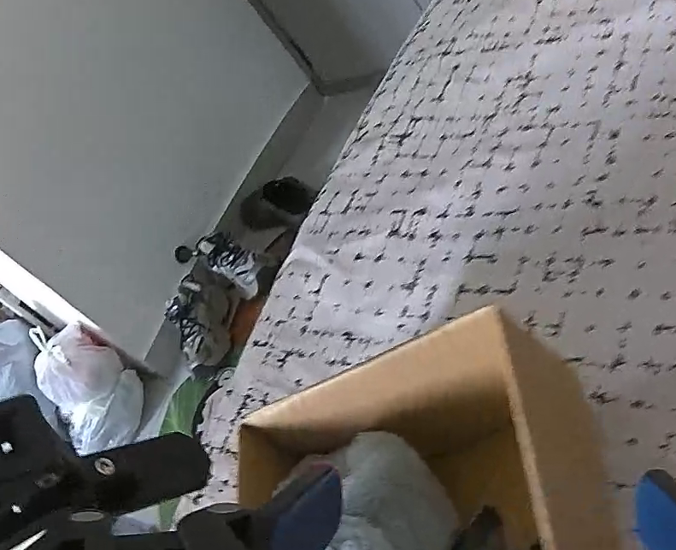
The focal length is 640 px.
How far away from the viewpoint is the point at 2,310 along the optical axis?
1.425 meters

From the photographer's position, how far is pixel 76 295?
4.263 feet

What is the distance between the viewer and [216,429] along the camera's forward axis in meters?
0.458

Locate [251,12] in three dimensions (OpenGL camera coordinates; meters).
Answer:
(-0.258, 0.698, -1.612)

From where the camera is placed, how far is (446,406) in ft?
0.988

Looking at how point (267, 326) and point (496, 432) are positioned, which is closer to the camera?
point (496, 432)

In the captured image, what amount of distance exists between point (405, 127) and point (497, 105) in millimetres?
86

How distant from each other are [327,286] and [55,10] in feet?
3.741

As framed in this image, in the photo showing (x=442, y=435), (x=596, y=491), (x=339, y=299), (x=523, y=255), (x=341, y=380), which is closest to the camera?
(x=596, y=491)

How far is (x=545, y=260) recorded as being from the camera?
0.372 metres

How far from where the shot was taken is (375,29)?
1.528 meters

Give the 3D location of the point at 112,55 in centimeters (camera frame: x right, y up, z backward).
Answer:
(-53.3, 49.4, -133.6)

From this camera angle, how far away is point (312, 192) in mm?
1433

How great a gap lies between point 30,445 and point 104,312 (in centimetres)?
130.4

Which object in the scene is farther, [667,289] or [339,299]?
[339,299]

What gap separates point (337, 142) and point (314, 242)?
3.664 ft

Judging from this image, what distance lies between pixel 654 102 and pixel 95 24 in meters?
1.274

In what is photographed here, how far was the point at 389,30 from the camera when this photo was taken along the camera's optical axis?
151.1 centimetres

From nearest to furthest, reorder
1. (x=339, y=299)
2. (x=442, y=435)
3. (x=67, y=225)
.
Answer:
(x=442, y=435) → (x=339, y=299) → (x=67, y=225)

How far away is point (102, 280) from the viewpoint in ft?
4.416

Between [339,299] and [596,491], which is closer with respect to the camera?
[596,491]

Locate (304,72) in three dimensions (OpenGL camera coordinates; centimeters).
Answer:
(-11.1, 56.9, -174.9)
